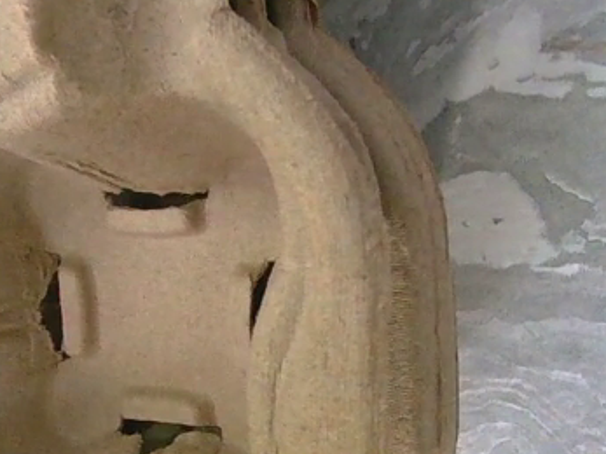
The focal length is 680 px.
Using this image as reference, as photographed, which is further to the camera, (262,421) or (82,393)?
(82,393)

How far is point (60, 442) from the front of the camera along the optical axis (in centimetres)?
13.7

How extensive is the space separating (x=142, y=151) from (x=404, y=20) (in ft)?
0.212

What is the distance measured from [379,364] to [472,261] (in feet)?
0.238

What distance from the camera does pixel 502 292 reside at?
13.8cm

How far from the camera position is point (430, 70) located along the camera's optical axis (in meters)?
0.134

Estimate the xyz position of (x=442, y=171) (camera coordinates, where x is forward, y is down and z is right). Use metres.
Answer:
(0.139, -0.011, 0.028)

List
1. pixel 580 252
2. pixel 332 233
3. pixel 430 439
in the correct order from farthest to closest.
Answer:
1. pixel 580 252
2. pixel 430 439
3. pixel 332 233

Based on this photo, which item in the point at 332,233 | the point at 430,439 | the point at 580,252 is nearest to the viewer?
the point at 332,233

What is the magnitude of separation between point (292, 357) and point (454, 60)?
0.258ft

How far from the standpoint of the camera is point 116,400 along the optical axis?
0.460ft

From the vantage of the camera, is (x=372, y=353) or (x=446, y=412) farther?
(x=446, y=412)

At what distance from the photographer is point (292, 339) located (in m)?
0.075

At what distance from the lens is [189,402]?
0.448ft

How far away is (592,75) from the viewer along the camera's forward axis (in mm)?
119

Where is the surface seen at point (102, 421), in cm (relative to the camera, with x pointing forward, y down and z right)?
(14.1, 4.1, -4.2)

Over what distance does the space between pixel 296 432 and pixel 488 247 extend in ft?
0.245

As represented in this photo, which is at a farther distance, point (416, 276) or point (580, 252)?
point (580, 252)

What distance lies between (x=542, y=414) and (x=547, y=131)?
5.8 cm

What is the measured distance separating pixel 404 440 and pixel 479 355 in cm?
5.6

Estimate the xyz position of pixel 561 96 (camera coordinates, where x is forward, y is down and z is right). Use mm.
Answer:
(123, -23, 46)

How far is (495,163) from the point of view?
13.2cm

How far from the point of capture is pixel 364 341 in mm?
72
